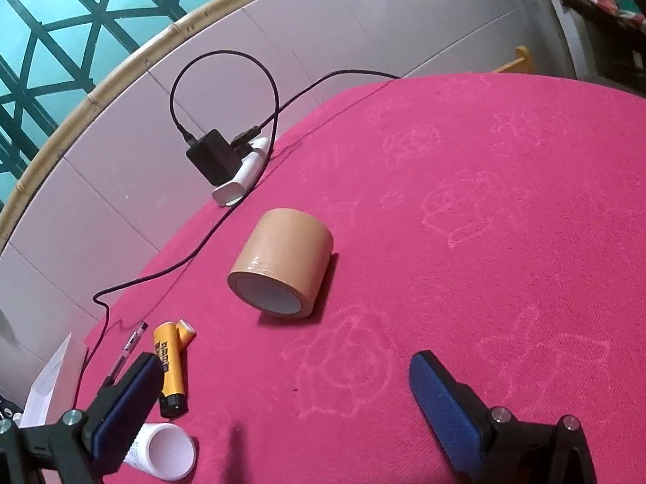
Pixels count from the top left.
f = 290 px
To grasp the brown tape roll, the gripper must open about 48 mm.
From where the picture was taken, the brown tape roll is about 148 mm away.
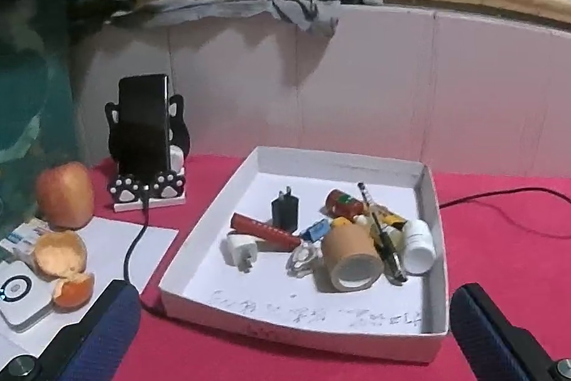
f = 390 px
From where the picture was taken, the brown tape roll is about 359 mm away.
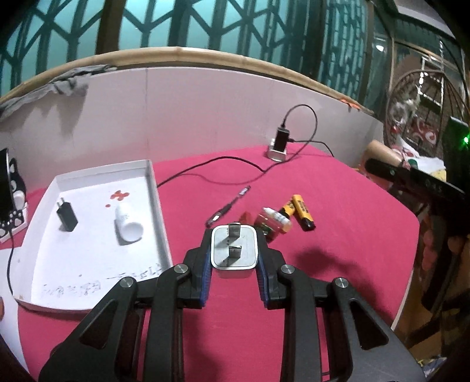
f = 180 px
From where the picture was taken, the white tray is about 183 mm away.
